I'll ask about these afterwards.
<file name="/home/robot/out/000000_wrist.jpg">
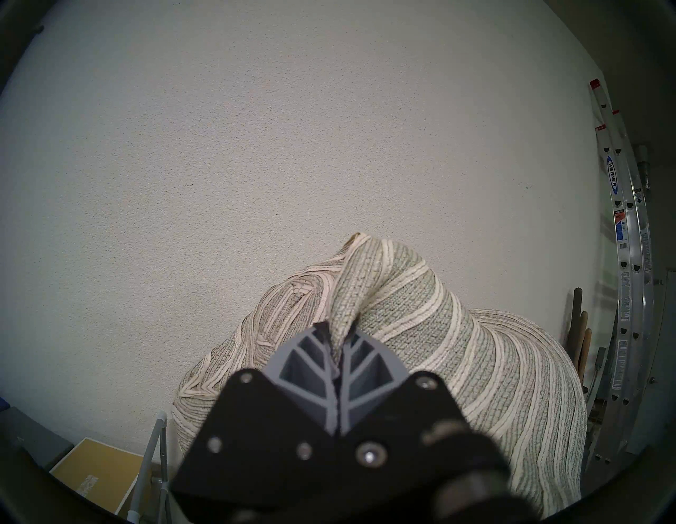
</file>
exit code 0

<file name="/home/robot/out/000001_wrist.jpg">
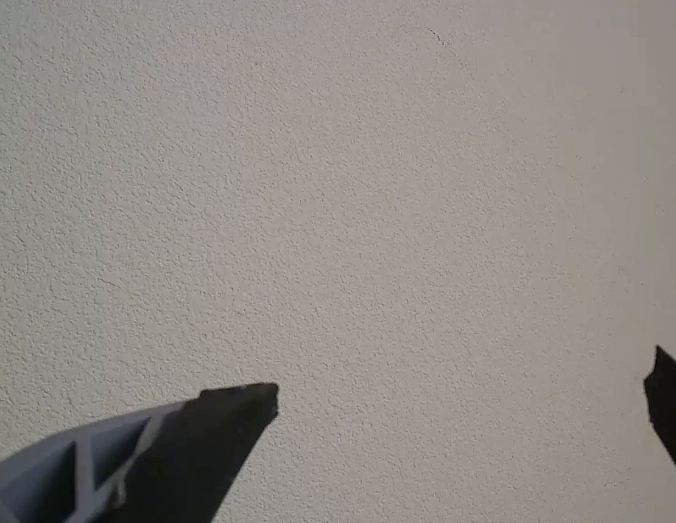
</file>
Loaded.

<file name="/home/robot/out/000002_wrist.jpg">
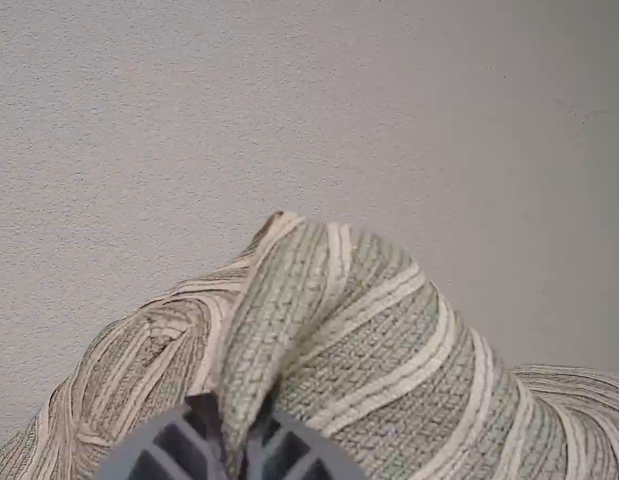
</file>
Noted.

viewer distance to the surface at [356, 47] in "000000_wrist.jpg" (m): 0.58
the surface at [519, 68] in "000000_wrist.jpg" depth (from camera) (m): 0.80
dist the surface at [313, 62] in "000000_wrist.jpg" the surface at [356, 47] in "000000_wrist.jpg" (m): 0.13
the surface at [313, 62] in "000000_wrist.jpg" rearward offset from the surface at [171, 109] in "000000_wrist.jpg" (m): 0.09
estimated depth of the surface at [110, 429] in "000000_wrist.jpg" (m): 0.40
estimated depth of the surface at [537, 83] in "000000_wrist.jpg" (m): 0.84
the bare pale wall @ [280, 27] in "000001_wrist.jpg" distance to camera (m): 0.49
